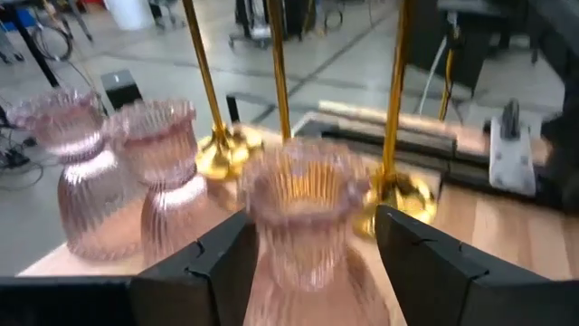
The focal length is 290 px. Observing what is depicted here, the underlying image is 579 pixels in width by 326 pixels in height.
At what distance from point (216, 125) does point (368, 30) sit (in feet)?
15.235

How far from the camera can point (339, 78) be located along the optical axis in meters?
2.994

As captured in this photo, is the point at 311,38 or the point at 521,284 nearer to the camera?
the point at 521,284

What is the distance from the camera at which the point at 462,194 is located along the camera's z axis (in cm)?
40.1

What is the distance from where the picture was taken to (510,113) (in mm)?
491

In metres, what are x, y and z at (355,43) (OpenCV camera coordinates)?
(0.831, -1.610, 3.843)

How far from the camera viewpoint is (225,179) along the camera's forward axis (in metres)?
0.228

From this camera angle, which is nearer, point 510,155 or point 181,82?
point 510,155

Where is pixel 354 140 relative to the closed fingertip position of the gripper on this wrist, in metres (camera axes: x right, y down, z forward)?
(0.099, -0.064, 0.407)

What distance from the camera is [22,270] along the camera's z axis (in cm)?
147.0

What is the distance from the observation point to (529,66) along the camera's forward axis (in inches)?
114.68

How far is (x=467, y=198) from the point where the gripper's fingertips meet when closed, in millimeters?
364

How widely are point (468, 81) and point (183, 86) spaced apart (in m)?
2.756

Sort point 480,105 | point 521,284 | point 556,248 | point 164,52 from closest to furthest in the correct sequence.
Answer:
point 521,284 → point 556,248 → point 480,105 → point 164,52

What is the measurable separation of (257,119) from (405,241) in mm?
2471

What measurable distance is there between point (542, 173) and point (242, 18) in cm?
470.1

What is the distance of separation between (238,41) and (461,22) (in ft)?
13.567

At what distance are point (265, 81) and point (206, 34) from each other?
237.2 cm

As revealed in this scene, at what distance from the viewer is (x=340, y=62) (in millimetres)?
3372

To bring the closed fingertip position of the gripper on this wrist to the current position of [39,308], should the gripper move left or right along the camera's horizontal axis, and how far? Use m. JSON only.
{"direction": "left", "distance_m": 0.042}

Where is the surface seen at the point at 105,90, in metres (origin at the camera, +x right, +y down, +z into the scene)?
(-1.785, -0.729, 2.777)

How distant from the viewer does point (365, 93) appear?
2.681 m

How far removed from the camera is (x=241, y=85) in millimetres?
3051

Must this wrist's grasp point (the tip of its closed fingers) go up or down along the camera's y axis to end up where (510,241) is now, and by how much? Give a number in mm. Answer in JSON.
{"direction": "down", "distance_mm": 68}

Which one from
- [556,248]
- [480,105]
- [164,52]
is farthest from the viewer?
[164,52]

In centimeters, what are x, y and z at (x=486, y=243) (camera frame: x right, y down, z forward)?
(22.6, 8.9, 33.7)

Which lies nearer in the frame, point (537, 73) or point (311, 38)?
point (537, 73)
